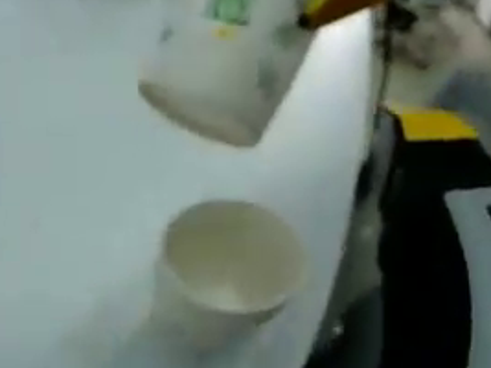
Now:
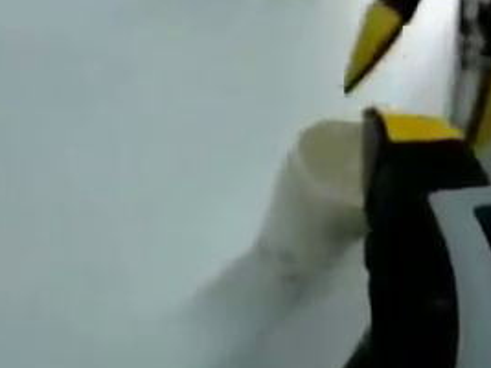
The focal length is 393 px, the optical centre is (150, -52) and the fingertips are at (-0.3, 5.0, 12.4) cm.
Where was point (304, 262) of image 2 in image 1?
[204, 336]
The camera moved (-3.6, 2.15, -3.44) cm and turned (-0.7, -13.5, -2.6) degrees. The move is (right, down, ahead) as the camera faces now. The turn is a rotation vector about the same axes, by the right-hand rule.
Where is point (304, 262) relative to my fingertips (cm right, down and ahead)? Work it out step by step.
Same point in image 1: (204, 336)
Lens distortion: too large to triangulate
Depth ≈ 17.7 cm
Right of the camera ≈ 9.9 cm
Down from the camera ≈ 20.1 cm
Offset = (right, down, depth) - fingertips = (9.9, 20.1, 17.7) - (-0.3, 5.0, 12.4) = (10.2, 15.1, 5.3) cm
Between the fingers? no
